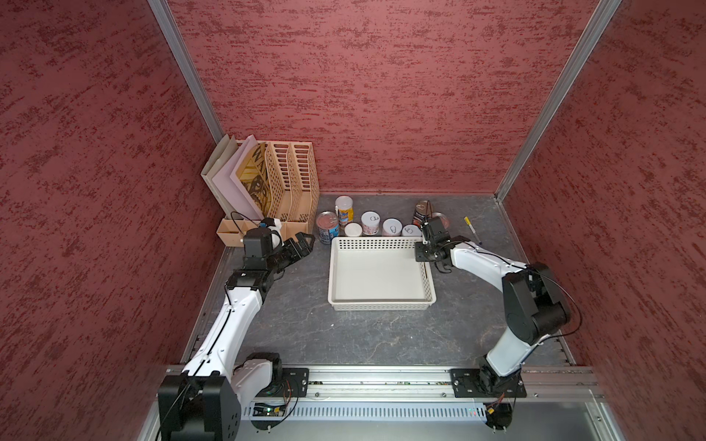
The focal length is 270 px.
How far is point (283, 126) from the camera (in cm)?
100.2
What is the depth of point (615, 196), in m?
0.71
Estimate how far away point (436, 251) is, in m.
0.71
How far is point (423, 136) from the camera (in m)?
1.03
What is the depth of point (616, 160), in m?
0.70
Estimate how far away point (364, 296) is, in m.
0.91
